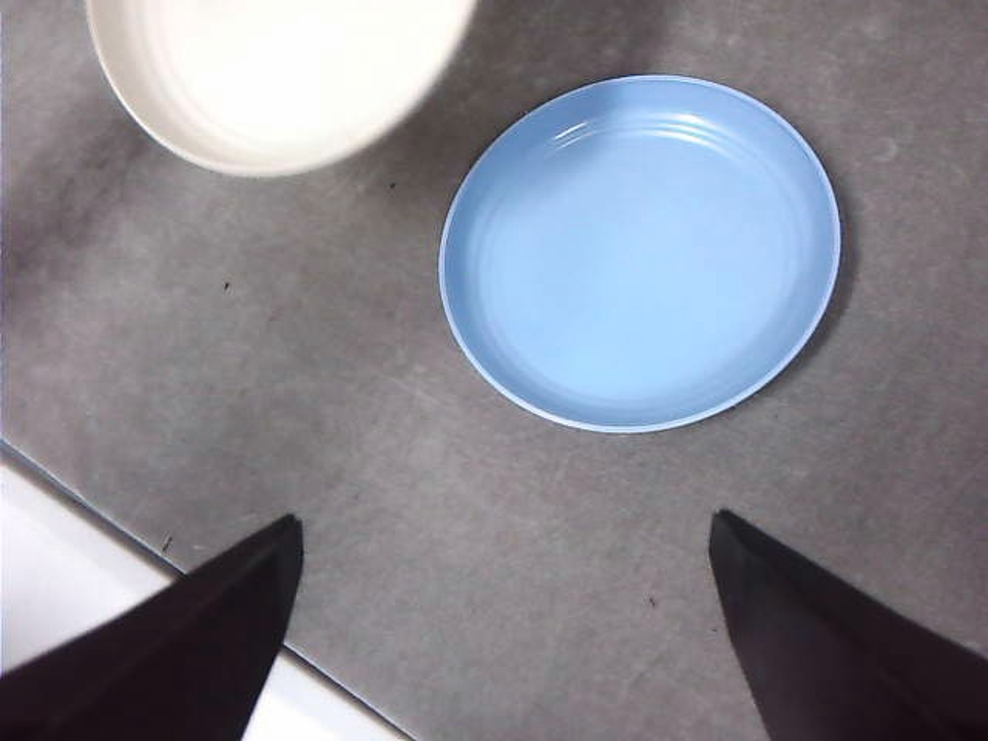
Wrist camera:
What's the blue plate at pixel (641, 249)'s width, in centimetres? Around 19.8cm, I'd say.
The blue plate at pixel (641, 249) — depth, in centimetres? Around 37.2cm.
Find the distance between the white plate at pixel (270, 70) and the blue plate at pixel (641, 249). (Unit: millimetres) Roughly 225mm in a straight line.
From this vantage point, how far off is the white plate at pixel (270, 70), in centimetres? About 38.4cm from the camera.
